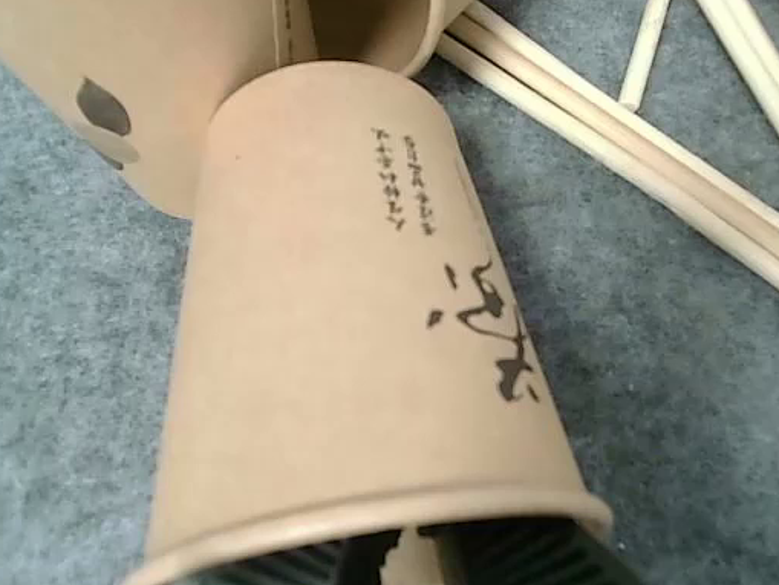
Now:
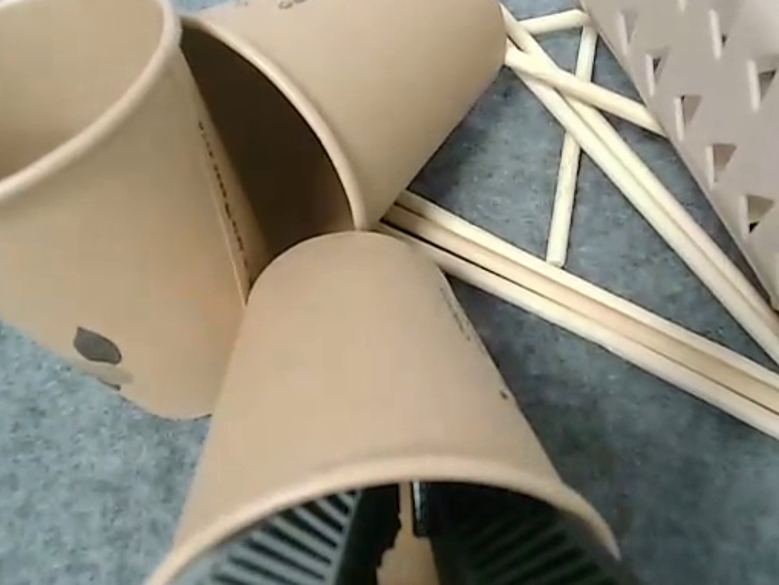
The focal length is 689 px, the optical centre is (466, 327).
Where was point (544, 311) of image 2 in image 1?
[607, 157]
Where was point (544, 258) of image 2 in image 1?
[616, 98]
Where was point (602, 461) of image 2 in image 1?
[645, 330]
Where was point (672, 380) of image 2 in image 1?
[737, 255]
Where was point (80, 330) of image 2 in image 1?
[87, 82]
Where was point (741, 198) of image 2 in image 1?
out of view
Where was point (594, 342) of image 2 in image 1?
[657, 200]
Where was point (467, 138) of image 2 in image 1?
out of view
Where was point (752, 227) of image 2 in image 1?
out of view
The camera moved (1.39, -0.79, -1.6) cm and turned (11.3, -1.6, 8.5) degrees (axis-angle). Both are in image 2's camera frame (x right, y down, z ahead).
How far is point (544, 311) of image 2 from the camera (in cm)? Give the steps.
Match in image 1: (607, 157)
Lens distortion: small
Without the rotation = (607, 157) rotated by (-11.3, 1.6, -8.5) degrees = (606, 275)
Disparity in x = 606 − 544 = 62 px
Pixels from centre = 606 − 466 = 140 px
Depth = (focal length × move right − pixels from centre × move ahead) ÷ disparity = (689 × 1.39 − 140 × (-1.6)) ÷ 62 = (957.71 − (-224)) ÷ 62 = 1181.71 ÷ 62 = 19.1 cm
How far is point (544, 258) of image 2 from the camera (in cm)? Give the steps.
Match in image 1: (616, 98)
Lens distortion: small
Without the rotation = (616, 98) rotated by (-11.3, 1.6, -8.5) degrees = (604, 220)
Disparity in x = 604 − 544 = 60 px
Pixels from centre = 604 − 466 = 138 px
Depth = (focal length × move right − pixels from centre × move ahead) ÷ disparity = (689 × 1.39 − 138 × (-1.6)) ÷ 60 = (957.71 − (-220.8)) ÷ 60 = 1178.51 ÷ 60 = 19.6 cm
